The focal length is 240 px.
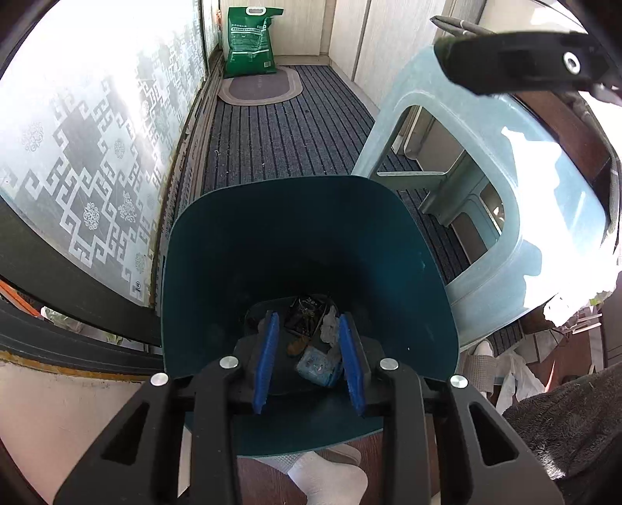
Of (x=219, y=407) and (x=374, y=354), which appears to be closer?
(x=219, y=407)

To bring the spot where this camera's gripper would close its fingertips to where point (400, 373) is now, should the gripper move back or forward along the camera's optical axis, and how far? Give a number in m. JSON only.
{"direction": "back", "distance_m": 0.059}

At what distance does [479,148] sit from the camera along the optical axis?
134 millimetres

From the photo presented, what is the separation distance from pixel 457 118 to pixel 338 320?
0.37m

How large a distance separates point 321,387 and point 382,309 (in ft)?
0.61

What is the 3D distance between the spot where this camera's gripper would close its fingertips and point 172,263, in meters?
0.12

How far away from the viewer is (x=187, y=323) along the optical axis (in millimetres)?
181

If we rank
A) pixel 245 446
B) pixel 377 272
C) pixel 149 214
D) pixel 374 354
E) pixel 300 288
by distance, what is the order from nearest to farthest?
pixel 374 354 < pixel 245 446 < pixel 377 272 < pixel 149 214 < pixel 300 288

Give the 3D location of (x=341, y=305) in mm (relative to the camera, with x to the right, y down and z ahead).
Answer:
(58, 88, 424)

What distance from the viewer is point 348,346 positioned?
3.72 inches

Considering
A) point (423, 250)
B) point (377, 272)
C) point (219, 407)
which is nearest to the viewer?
point (219, 407)

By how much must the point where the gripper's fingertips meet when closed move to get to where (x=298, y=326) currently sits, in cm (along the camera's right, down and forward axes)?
(-1.8, 9.1, 28.8)

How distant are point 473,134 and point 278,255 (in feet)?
0.87

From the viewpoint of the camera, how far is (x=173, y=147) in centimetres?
41.4

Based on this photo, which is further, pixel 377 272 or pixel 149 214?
pixel 149 214

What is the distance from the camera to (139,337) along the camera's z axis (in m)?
0.23

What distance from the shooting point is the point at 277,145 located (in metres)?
0.66

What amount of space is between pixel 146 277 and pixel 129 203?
0.11 metres

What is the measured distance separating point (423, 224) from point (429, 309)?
44.7 centimetres

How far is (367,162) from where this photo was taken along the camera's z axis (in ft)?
0.96

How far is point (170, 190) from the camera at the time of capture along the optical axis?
1.287ft

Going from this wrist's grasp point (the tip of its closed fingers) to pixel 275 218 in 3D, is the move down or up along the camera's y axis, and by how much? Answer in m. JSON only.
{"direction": "up", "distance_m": 0.076}

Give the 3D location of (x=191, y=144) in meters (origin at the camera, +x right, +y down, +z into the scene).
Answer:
(-0.297, -0.285, 0.505)

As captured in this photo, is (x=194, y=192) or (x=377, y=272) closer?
(x=377, y=272)

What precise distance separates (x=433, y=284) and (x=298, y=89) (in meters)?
1.02

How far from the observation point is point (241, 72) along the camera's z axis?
35.15 inches

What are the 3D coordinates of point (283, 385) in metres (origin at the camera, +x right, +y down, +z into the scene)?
(-0.044, 0.223, 0.369)
